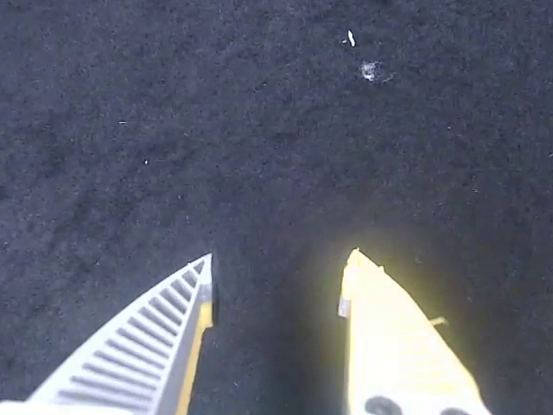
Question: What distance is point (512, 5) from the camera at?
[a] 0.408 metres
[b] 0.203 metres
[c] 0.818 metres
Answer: [b]

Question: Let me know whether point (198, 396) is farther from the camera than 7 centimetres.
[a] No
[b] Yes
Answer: [b]

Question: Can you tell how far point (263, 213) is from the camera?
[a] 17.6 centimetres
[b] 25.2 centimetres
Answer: [a]

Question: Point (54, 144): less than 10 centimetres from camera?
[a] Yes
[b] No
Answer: [b]

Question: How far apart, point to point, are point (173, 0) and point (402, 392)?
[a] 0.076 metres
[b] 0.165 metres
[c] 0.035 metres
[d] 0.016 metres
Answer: [b]

